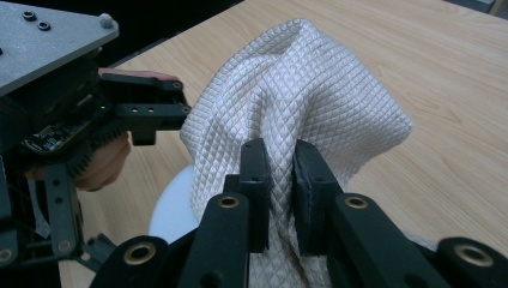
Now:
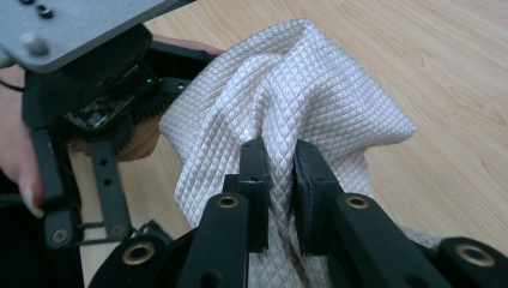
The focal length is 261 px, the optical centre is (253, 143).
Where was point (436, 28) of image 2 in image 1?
[389, 41]
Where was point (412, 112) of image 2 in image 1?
hidden
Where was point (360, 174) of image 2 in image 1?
hidden
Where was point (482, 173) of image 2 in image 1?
[444, 169]
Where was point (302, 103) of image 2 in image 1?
moved
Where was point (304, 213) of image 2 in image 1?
on the gripper
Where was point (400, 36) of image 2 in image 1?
[358, 51]
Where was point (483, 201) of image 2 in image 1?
[448, 196]
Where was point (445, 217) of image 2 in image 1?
[415, 217]
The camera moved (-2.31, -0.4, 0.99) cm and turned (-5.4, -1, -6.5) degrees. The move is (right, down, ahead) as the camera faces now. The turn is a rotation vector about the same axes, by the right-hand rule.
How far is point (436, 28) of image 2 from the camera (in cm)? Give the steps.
Same point in image 1: (389, 41)
Lens distortion: small
Without the rotation = (389, 41) rotated by (5.4, 1, 6.5) degrees = (413, 28)
Parallax in x = 413 - 436 = -23 px
Pixels from centre = 413 - 253 = 160 px
Depth = (focal length * move right - pixels from centre * move ahead) / parallax = (261 * (-2.31) - 160 * 0.99) / (-23) = (-602.91 - 158.4) / (-23) = -761.31 / (-23) = 33.1 cm
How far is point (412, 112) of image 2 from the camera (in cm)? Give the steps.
Same point in image 1: hidden, so can't triangulate
Depth ~ 26.8 cm
